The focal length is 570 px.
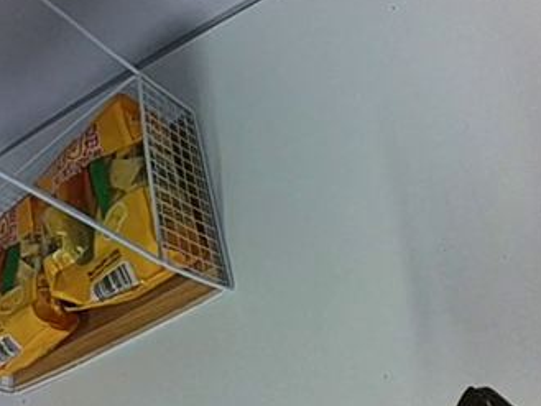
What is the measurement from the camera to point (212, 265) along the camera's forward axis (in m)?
0.44

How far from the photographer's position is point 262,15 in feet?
1.81

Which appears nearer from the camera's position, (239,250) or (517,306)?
(517,306)

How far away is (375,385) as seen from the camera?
1.149 feet

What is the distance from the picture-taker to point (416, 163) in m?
0.39

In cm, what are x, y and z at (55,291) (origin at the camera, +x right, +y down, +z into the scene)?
(-17.8, 7.7, 44.5)

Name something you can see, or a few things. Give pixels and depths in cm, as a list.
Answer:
- shelf (186,196): 46.5 cm
- white tabletop (449,163): 37.9 cm

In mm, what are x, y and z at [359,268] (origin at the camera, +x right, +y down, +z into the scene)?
(62, 46, 390)

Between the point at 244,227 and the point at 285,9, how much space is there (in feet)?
0.74

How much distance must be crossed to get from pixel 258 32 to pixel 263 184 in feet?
0.56

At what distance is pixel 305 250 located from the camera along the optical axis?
0.42 m

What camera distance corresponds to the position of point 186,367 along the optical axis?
0.44 metres

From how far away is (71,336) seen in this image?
50.8cm

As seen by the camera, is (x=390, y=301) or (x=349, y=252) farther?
(x=349, y=252)

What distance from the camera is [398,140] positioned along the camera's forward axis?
0.41 metres

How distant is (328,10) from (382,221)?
0.724 feet

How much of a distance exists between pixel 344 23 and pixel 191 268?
0.826 feet

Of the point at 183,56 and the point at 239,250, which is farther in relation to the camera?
the point at 183,56
